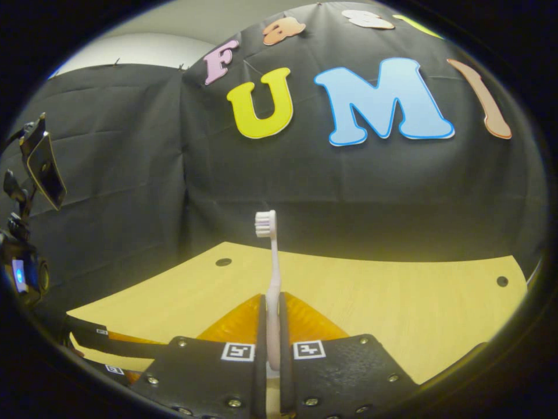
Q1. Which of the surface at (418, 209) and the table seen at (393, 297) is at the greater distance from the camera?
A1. surface at (418, 209)

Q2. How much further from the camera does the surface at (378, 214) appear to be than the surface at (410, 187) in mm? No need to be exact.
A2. 77

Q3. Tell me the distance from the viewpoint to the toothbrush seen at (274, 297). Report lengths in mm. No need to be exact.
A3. 128

